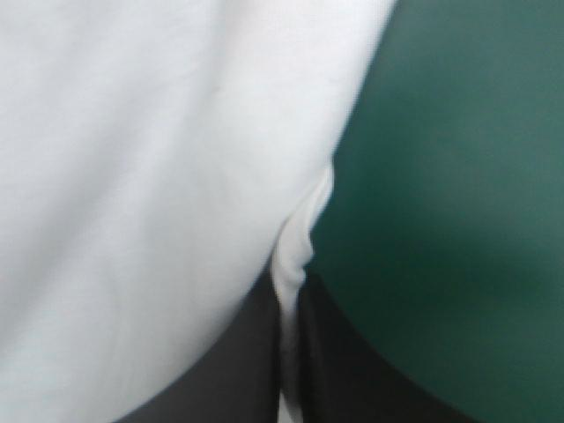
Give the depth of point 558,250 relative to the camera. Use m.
Around 0.113 m

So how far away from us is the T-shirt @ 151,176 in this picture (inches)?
Around 4.9 in

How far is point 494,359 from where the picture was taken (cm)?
Around 12.2 cm

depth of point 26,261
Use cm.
Around 12.8 cm

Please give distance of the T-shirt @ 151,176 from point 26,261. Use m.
Around 0.044 m

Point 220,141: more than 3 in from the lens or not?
Yes

